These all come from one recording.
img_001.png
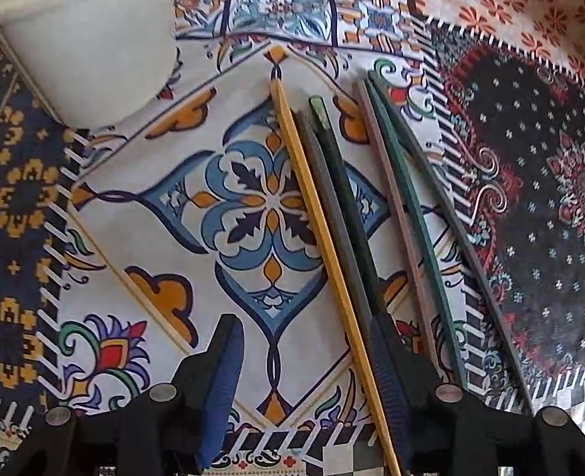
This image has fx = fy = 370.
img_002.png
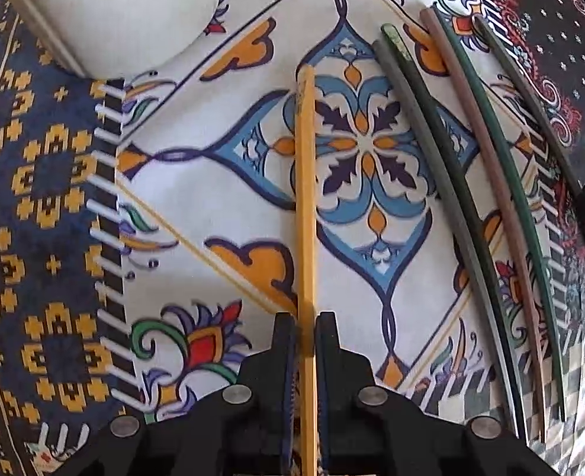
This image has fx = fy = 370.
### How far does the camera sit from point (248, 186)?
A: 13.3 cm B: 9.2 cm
A

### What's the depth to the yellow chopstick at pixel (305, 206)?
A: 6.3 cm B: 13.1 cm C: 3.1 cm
B

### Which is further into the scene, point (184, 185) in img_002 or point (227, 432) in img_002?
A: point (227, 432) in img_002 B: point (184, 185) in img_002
B

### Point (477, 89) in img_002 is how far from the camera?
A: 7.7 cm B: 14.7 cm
B

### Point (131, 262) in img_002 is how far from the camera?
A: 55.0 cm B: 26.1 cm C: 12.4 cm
C

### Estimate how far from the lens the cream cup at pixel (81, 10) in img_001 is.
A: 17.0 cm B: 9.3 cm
B

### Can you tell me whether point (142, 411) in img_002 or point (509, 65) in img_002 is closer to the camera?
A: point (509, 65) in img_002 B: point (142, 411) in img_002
B

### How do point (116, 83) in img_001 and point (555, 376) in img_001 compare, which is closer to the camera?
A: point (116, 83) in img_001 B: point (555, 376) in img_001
A

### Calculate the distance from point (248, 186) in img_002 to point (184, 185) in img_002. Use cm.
2.3 cm.

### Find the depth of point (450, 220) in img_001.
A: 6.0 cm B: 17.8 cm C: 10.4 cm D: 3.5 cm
B

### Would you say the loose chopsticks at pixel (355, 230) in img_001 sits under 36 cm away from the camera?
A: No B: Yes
B

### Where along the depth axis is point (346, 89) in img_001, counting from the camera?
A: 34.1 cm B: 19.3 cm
B

